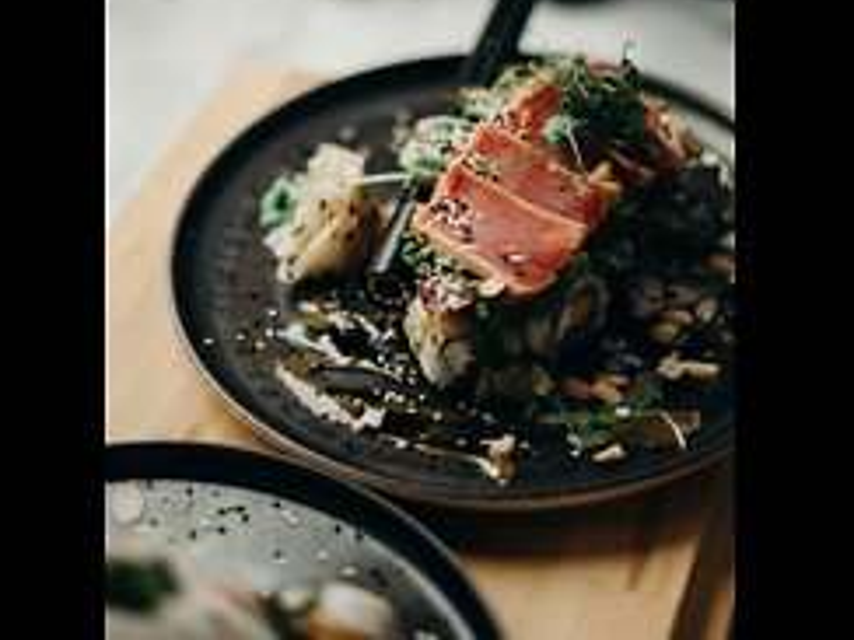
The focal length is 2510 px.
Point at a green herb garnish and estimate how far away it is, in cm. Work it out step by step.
Location: (607, 106)
Endpoints: (565, 61), (656, 162)
Size in pixels = √((656 - 565)² + (162 - 61)²) = 136 px
Real size ≈ 6.0 cm
Distance from the camera = focal length × real size / size in pixels = 2510 × 6.0 / 136 = 110.7 cm
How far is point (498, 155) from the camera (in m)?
1.082
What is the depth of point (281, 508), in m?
1.016
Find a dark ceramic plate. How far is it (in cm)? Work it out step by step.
Location: (264, 302)
Endpoints: (194, 190), (670, 477)
Size in pixels = √((670 - 194)² + (477 - 190)²) = 556 px
Real size ≈ 24.9 cm
Distance from the camera = focal length × real size / size in pixels = 2510 × 24.9 / 556 = 112.4 cm
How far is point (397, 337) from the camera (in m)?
1.098
